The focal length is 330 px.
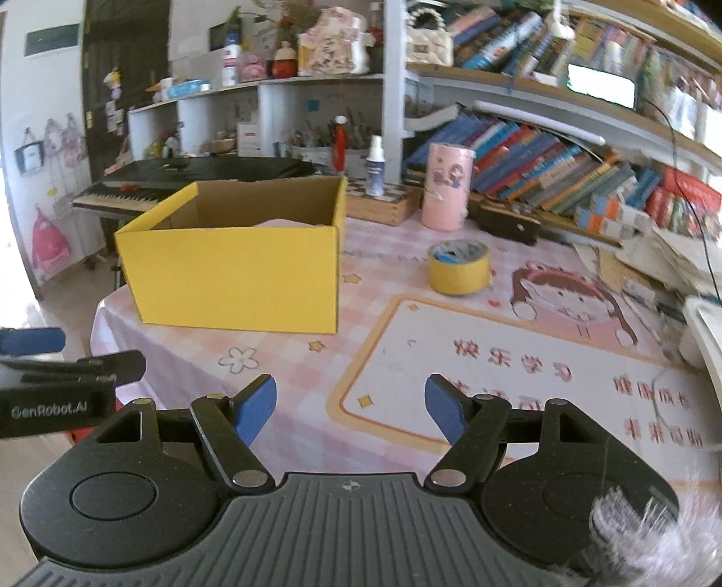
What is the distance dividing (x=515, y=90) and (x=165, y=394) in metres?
0.900

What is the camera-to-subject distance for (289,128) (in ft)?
3.157

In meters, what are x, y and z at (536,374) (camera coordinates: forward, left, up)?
(0.298, -0.191, -0.075)

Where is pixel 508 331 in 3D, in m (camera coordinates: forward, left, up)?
(0.359, -0.186, -0.036)

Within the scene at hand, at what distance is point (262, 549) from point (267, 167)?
34.54 inches

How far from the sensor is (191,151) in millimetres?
1066

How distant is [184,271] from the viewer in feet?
1.017

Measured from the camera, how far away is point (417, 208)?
710 millimetres

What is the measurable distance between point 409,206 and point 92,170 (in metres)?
2.449

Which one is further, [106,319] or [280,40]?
[280,40]

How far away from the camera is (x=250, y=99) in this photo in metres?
1.085

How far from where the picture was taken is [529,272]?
0.487 metres

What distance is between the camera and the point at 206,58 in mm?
1046

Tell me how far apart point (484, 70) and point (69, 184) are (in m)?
2.574

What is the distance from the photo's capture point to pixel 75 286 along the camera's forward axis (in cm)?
181.4

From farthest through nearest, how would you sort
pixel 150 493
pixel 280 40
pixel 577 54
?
pixel 280 40 > pixel 577 54 > pixel 150 493

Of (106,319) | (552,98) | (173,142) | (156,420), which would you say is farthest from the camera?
(173,142)

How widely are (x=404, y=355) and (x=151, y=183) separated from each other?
94.1cm

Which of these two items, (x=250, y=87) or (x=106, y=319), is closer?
(x=106, y=319)

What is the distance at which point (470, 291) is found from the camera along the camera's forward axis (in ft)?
1.338

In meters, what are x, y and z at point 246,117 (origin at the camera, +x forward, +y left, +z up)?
(1.128, 0.392, 0.705)

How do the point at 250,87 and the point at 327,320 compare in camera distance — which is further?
the point at 250,87

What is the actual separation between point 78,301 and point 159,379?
1983 mm
